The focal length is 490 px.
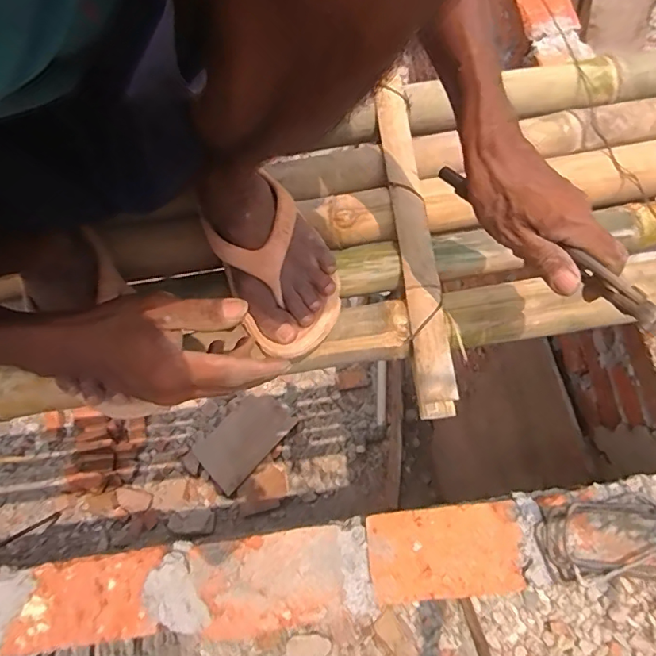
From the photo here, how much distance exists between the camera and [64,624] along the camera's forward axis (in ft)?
1.665

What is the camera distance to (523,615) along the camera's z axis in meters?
2.084

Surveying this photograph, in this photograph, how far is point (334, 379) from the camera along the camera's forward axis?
2444 mm

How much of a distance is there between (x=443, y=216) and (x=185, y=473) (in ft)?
7.157

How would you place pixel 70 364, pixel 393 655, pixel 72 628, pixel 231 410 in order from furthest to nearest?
pixel 231 410 → pixel 393 655 → pixel 72 628 → pixel 70 364

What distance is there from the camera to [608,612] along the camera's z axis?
2046 mm

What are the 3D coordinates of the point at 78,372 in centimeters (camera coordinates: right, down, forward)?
(-17.6, 3.1, 35.4)

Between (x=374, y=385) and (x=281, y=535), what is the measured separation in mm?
1887

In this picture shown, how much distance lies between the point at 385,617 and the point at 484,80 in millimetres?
2272

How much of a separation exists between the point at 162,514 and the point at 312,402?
0.837 m

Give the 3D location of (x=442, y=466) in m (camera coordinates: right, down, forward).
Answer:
(0.515, 0.618, 2.209)

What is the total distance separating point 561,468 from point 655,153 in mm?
499

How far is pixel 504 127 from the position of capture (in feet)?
1.149

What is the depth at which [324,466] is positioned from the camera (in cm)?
234.4

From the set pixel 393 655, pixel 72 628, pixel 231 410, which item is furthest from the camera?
pixel 231 410

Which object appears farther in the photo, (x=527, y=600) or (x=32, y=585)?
(x=527, y=600)

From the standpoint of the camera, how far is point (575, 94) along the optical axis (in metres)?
0.580

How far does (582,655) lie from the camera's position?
201.5 centimetres

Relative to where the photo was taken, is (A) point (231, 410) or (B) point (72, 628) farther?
(A) point (231, 410)

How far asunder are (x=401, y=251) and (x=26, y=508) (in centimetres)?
261.3

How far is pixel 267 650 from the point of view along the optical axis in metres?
2.092

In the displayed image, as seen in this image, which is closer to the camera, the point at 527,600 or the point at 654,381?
the point at 654,381

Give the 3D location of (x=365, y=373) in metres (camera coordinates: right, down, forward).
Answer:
(0.186, 0.218, 2.409)
